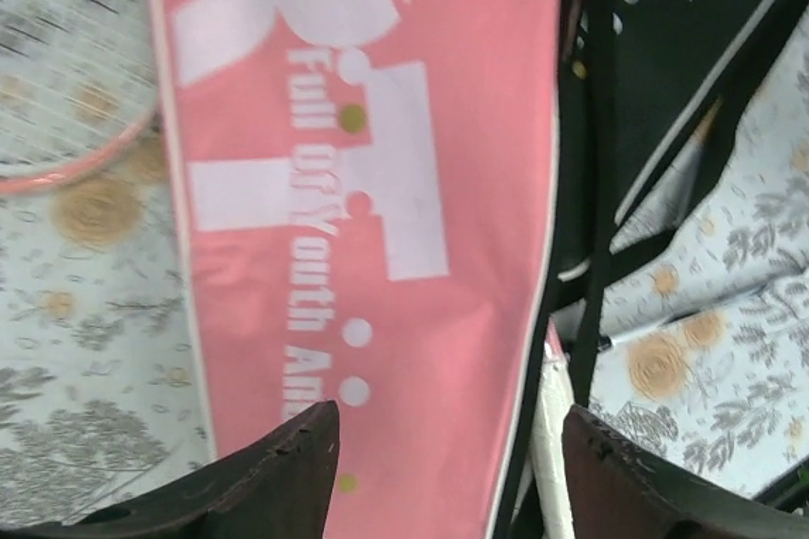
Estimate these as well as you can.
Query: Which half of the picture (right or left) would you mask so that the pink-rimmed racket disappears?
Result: Left
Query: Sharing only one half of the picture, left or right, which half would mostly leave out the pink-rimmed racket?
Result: Right
